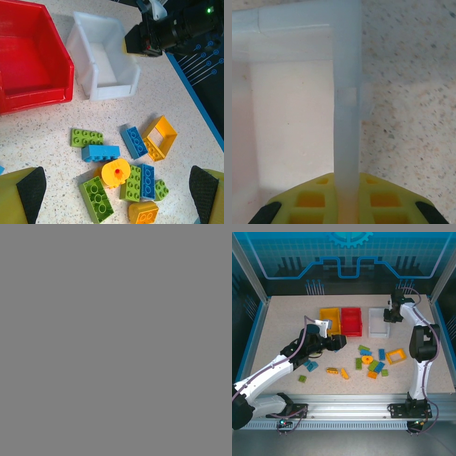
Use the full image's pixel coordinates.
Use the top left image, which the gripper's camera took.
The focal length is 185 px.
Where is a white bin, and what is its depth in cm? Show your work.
Pixel: (106, 91)
Opposite edges: (88, 14), (116, 98)
Size in pixels = sqrt((116 - 88)**2 + (98 - 14)**2) = 89 px
Physical size ~ 19.1 cm
Depth = focal length * physical size / size in pixels = 185 * 19.1 / 89 = 39.7 cm
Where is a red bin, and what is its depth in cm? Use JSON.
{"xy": [66, 67], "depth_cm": 31.6}
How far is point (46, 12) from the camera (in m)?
0.332
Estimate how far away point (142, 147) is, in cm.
39.2
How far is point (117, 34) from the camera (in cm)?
44.9
